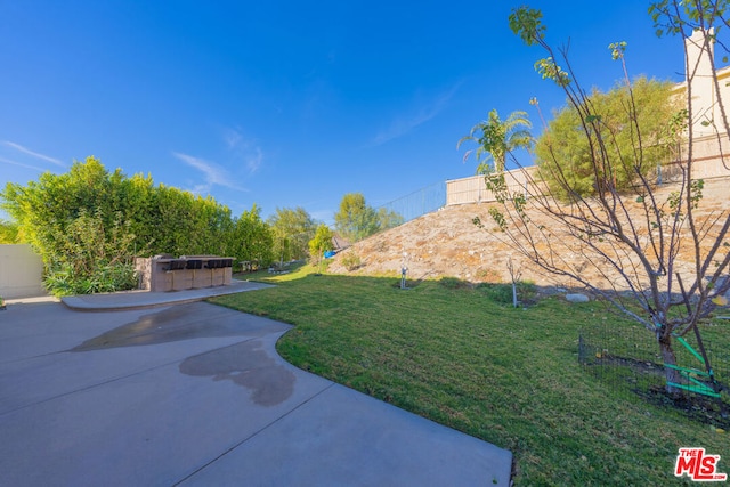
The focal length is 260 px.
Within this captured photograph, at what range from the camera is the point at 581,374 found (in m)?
2.82

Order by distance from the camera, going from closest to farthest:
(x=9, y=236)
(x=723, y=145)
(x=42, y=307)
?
(x=42, y=307)
(x=723, y=145)
(x=9, y=236)

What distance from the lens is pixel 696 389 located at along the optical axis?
2.22 metres

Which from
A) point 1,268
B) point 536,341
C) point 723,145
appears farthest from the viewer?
point 723,145

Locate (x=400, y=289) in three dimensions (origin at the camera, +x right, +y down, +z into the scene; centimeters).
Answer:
(112, 142, 805)

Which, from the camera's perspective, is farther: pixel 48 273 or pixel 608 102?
pixel 608 102

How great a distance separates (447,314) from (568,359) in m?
2.23

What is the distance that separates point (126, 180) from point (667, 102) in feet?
66.2

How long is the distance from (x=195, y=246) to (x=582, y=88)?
12.8 meters

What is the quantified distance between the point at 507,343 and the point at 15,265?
13.2 m

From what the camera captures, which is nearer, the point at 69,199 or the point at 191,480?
the point at 191,480

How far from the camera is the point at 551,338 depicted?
155 inches

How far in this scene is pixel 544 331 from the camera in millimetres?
4234

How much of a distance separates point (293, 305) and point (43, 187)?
822 cm

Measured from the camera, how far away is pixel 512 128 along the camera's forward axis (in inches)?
529

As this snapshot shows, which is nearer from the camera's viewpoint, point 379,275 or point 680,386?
point 680,386

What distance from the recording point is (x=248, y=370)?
2.88 metres

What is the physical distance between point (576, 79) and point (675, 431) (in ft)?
9.22

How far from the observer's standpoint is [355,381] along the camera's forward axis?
263 centimetres

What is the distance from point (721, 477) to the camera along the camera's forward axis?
5.27 feet

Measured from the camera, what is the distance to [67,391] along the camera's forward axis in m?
2.44

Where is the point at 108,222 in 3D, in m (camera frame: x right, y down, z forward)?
(-8.31, -0.67, 8.38)

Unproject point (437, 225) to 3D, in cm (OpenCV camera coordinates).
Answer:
(371, -94, 1323)
